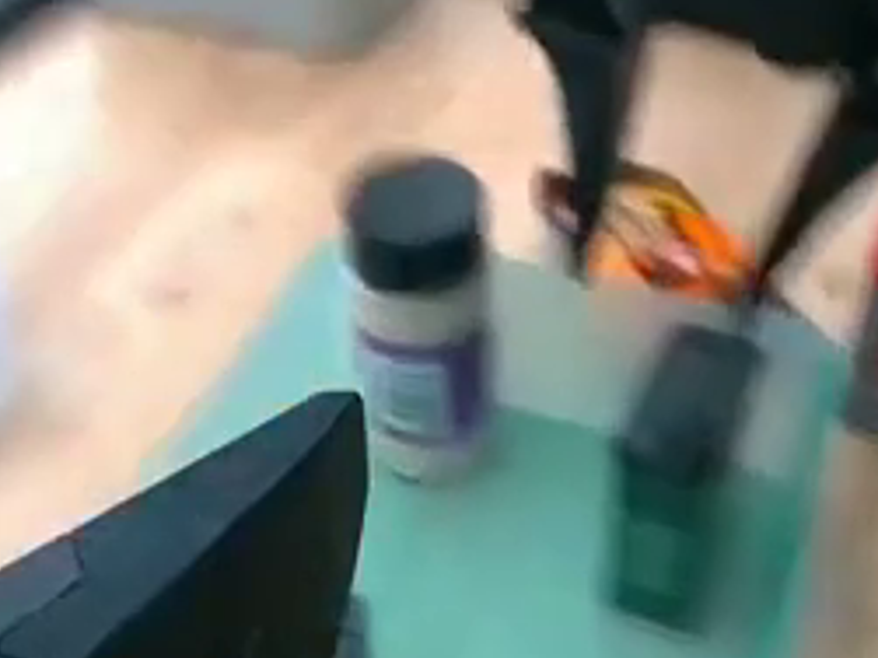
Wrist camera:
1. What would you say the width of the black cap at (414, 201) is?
3.9 centimetres
